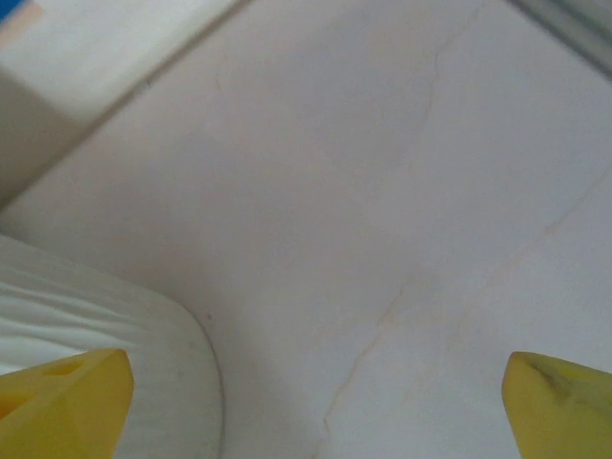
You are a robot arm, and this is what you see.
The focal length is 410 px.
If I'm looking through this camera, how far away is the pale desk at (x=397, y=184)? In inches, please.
11.8in.
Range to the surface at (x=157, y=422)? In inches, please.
9.4in.
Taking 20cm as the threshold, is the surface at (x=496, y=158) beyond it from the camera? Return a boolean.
True
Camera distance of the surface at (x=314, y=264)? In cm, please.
30.8cm.
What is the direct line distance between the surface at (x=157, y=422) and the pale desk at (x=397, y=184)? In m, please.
0.221m.
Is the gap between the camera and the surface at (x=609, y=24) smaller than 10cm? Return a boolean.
False
